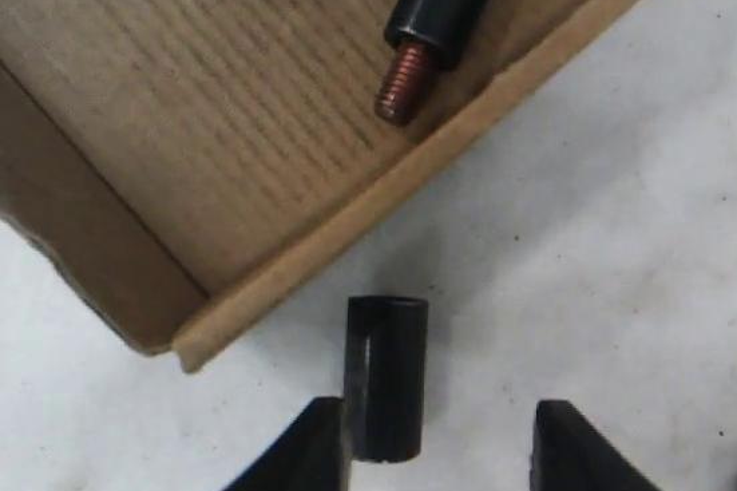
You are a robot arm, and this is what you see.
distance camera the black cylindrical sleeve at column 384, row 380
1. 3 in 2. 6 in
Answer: 2
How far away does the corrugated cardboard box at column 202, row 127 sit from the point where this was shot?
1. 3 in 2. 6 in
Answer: 2
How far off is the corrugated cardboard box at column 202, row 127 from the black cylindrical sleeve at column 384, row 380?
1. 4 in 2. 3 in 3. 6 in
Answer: 2
